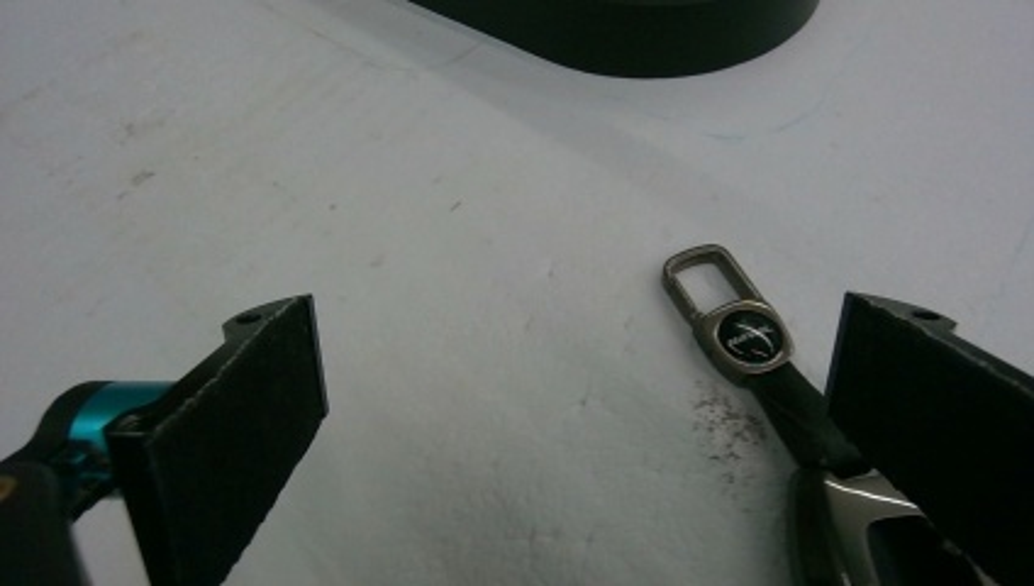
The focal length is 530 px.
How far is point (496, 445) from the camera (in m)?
0.136
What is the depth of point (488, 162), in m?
0.190
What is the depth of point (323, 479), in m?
0.135
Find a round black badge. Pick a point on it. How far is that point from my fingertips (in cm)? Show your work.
Where the fingertips would meet: at (558, 323), depth ≈ 11.2 cm
Round black badge: at (747, 330), depth ≈ 13.8 cm
Ahead = object depth - fingertip depth = 13.8 - 11.2 = 2.6 cm
Right of the fingertips ≈ 5.2 cm
Down from the fingertips ≈ 0.4 cm
Total distance = √(ahead² + right² + down²) = √(2.6² + 5.2² + 0.4²) = 5.8 cm
